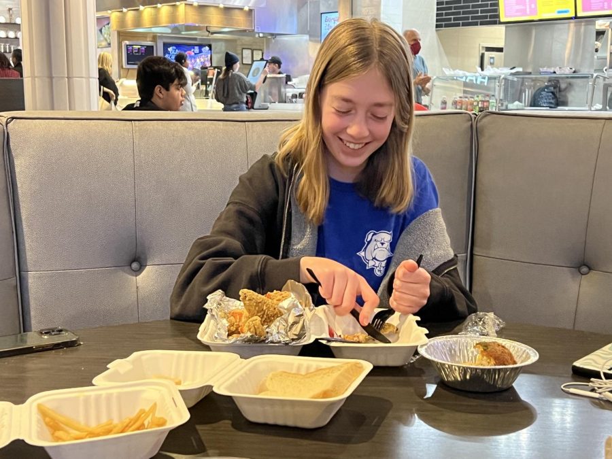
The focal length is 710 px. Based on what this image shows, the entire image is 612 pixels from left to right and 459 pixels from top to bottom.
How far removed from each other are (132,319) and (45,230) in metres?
0.33

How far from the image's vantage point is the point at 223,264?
4.33 feet

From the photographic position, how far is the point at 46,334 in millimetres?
1160

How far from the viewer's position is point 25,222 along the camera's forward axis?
1.82m

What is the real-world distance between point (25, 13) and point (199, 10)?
4.87 metres

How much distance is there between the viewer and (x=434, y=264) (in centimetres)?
149

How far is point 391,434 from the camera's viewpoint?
77cm

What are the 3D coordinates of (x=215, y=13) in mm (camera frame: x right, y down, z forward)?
(-975, -2316, 7590)

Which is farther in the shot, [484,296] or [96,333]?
[484,296]

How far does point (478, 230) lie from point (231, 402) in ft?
4.57

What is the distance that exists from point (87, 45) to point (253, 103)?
4017mm

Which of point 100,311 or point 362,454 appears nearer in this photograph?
point 362,454

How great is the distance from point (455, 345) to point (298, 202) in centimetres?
61

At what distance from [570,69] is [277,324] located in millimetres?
5236

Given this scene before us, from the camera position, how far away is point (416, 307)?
47.1 inches

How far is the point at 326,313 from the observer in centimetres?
114

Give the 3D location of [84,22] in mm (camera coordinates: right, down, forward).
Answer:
(-910, -850, 2904)

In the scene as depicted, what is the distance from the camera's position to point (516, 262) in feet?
6.64

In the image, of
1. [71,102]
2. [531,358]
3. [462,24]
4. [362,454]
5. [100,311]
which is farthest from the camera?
[462,24]

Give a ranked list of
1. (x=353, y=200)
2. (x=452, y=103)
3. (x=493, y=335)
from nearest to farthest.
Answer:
(x=493, y=335) < (x=353, y=200) < (x=452, y=103)

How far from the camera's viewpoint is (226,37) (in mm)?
8391

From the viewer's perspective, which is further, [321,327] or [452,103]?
[452,103]

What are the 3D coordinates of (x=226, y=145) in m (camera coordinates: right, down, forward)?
(-0.22, -0.23, 1.98)
